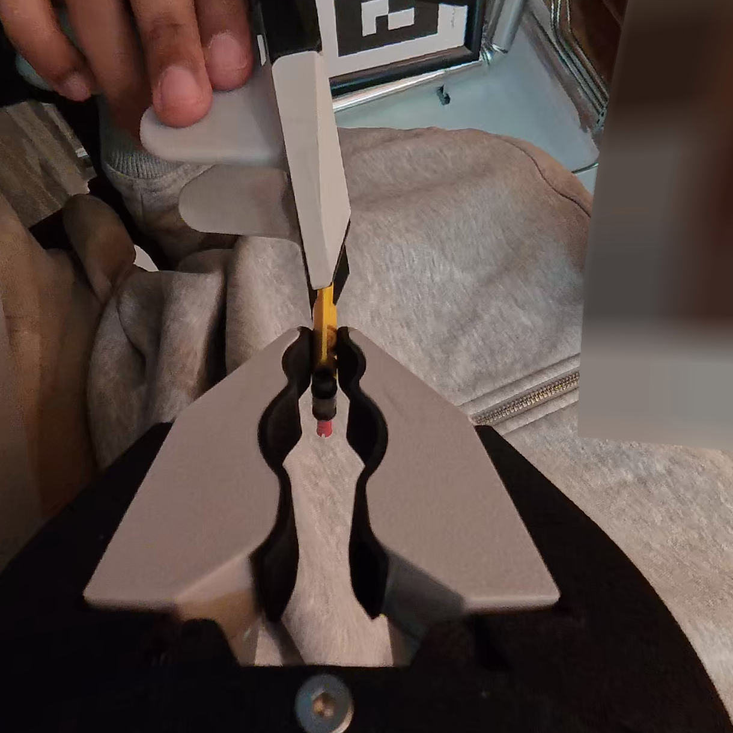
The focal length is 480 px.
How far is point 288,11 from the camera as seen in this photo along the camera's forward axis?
5.47 inches

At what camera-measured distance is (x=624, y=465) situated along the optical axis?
265 mm

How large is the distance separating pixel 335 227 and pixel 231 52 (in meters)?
0.063

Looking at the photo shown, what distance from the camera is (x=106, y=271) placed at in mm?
270

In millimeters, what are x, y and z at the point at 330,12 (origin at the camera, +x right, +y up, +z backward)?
(-53, 470, -653)

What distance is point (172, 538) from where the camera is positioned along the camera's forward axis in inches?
2.73

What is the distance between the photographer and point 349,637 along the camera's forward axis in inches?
6.93

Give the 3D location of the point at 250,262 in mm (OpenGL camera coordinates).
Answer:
(-61, 53, -245)

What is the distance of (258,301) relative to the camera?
23.1 cm

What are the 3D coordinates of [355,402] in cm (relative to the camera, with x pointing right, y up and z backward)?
(-0.3, -0.8, -10.4)

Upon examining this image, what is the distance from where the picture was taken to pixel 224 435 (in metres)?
0.090

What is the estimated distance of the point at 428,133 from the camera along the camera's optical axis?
36.3 centimetres

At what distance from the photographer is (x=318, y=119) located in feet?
0.452

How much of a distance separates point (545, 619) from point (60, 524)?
0.070 metres
